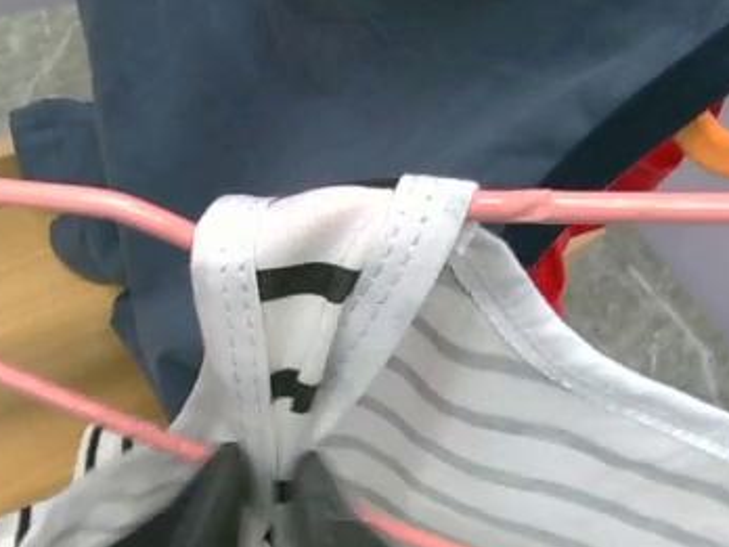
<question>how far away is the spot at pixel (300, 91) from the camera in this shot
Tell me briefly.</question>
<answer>Depth: 35.1 cm.</answer>
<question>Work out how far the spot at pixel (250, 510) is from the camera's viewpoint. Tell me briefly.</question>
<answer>Its depth is about 12.6 cm.</answer>
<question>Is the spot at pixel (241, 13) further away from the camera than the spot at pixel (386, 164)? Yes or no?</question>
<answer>Yes.</answer>
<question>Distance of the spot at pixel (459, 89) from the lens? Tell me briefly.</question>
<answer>I'd say 28.2 cm.</answer>
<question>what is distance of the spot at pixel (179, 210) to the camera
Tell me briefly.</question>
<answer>It's 40.8 cm away.</answer>
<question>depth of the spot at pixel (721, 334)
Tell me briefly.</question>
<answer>The camera is 72.9 cm from the spot at pixel (721, 334).</answer>
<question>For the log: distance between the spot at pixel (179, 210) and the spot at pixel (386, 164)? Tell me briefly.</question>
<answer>Approximately 14.0 cm.</answer>
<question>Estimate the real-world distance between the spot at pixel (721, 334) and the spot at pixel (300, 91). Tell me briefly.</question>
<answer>roughly 52.1 cm</answer>
